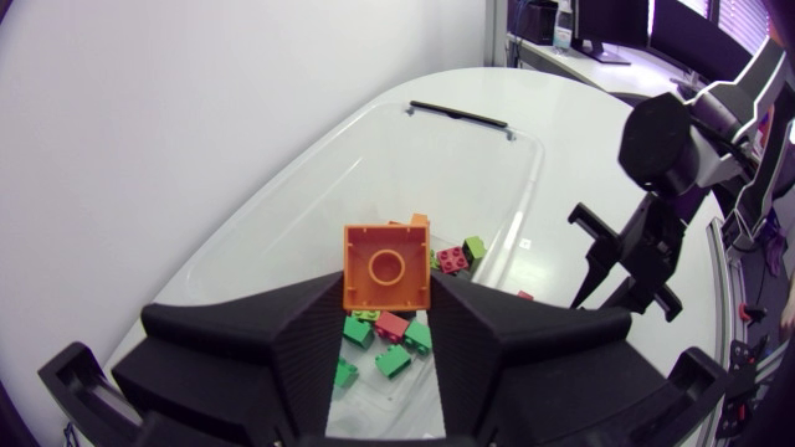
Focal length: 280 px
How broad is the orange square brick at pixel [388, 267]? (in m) 0.032 m
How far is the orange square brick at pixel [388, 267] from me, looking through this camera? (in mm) 105 mm
